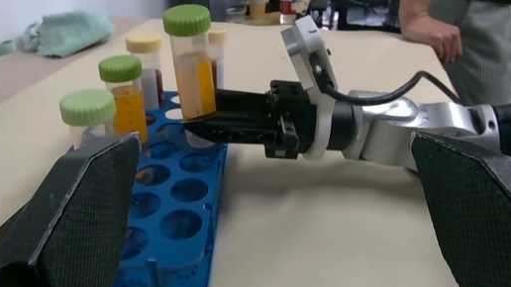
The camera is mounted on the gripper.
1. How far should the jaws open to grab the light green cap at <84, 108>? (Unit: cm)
I'd put it at 3.3 cm.
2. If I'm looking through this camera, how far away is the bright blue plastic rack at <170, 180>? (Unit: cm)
Depth: 29.0 cm.
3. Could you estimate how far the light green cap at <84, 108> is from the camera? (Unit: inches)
Roughly 9.7 in from the viewpoint.
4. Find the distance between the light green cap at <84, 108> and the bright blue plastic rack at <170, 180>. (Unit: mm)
About 83 mm.
